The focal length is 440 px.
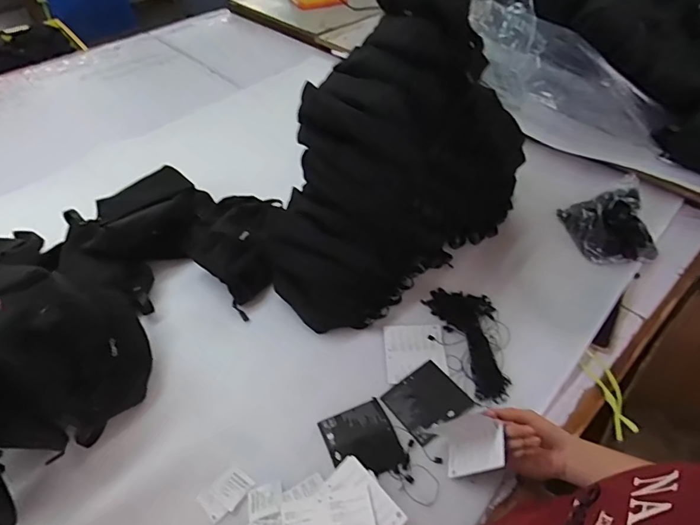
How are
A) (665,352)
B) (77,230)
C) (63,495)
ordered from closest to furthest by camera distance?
1. (63,495)
2. (77,230)
3. (665,352)

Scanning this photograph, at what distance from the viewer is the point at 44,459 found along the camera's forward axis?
570 millimetres

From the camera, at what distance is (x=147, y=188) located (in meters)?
0.865

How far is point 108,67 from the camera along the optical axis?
1440 millimetres

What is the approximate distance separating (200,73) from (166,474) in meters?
1.241

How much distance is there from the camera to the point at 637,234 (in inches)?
30.38

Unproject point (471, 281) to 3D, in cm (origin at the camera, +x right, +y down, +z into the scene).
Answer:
(21.0, 3.2, 75.8)

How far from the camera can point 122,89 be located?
1449mm

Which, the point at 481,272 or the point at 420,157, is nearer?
the point at 420,157

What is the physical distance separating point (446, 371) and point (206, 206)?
0.536 metres

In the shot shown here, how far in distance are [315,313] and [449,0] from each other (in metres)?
0.463

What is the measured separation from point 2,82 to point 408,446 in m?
1.617

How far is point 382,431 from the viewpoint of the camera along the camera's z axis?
57.8cm

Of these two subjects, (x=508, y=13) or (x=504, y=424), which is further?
(x=508, y=13)

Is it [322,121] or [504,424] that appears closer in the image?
[504,424]

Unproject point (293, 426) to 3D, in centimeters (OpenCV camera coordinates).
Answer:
(-7.8, 22.3, 59.8)

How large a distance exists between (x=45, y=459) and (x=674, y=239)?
110.9 cm

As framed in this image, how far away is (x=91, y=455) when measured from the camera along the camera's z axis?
57.3cm

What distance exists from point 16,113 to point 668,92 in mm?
1747

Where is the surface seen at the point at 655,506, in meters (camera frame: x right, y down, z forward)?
(0.185, 0.148, 0.267)

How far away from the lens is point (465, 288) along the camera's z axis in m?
0.750

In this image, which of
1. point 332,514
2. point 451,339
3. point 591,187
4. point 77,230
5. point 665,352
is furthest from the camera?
point 665,352

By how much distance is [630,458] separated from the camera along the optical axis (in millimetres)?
515
